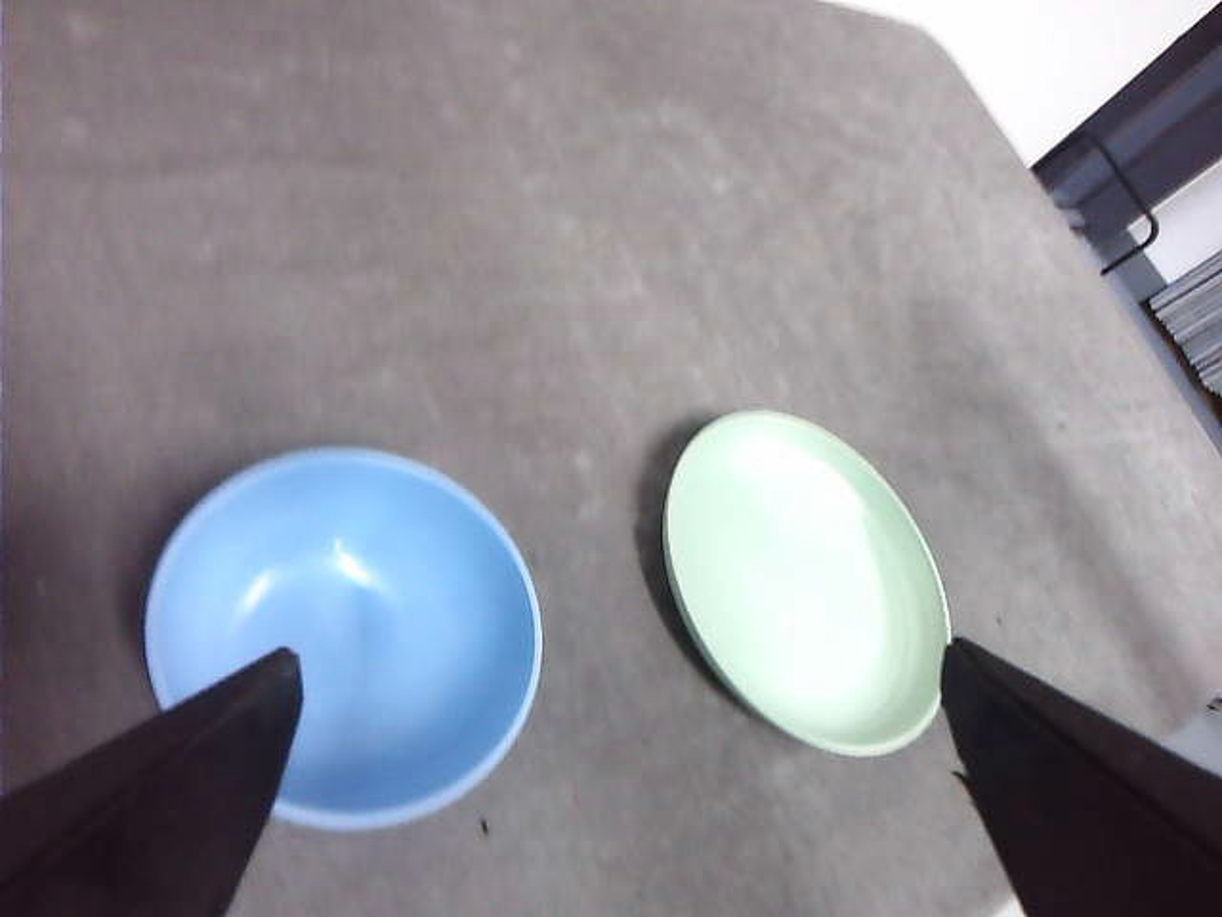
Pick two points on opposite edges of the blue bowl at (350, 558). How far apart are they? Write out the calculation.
Actual size ≈ 14.1 cm
Edge pixels: (208, 496), (493, 767)
Size in pixels = √((493 − 208)² + (767 − 496)²) = 393 px
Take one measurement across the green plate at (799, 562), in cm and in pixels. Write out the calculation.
Actual size ≈ 19.9 cm
Edge pixels: (715, 423), (899, 745)
Size in pixels = √((899 − 715)² + (745 − 423)²) = 371 px
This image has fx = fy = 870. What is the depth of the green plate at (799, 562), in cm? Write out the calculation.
Depth = focal length × actual size / size in pixels = 870 × 19.9 / 371 = 46.7 cm
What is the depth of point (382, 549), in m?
0.365
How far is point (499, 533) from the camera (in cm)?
35.9
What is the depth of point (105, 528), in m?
0.332
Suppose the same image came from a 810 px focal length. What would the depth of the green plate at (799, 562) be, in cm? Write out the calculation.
Depth = focal length × actual size / size in pixels = 810 × 19.9 / 371 = 43.4 cm
